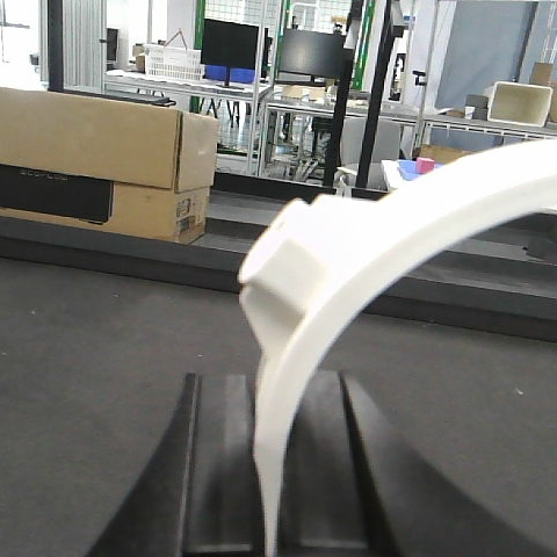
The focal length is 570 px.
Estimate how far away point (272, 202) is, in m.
1.70
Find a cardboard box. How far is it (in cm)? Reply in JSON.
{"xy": [117, 167], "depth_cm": 95.1}
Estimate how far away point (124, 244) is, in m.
0.96
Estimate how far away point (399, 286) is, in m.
0.91
